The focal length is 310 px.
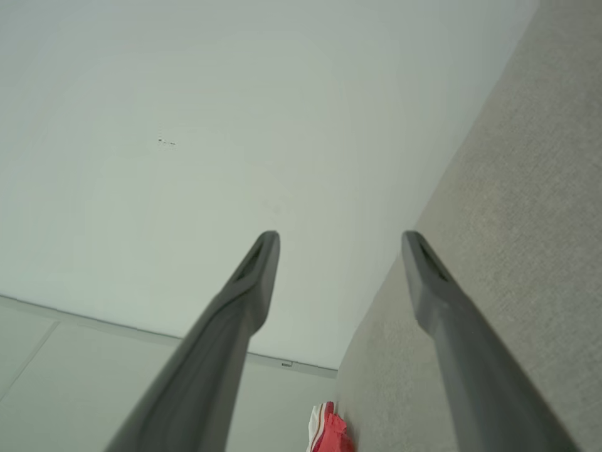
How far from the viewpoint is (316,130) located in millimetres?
601

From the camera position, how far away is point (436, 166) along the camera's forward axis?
0.591m

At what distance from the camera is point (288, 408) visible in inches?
40.43

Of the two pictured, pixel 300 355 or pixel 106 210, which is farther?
pixel 300 355

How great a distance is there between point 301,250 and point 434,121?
43.5 centimetres

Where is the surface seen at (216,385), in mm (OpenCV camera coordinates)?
(-17, 33, 65)

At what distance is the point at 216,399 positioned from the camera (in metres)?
0.064

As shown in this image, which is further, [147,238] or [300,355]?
[300,355]

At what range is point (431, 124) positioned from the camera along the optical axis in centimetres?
54.7

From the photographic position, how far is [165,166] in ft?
2.366

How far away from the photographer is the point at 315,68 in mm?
534

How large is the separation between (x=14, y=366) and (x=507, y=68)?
1397 millimetres

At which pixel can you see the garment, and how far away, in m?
(329,433), 0.516 m

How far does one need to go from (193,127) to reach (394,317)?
21.03 inches

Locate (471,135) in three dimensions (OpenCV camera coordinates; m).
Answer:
(0.211, -0.113, 0.356)

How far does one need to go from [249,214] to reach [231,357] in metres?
0.696

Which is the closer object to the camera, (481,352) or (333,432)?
(481,352)

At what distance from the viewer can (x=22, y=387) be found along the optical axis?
0.929 metres
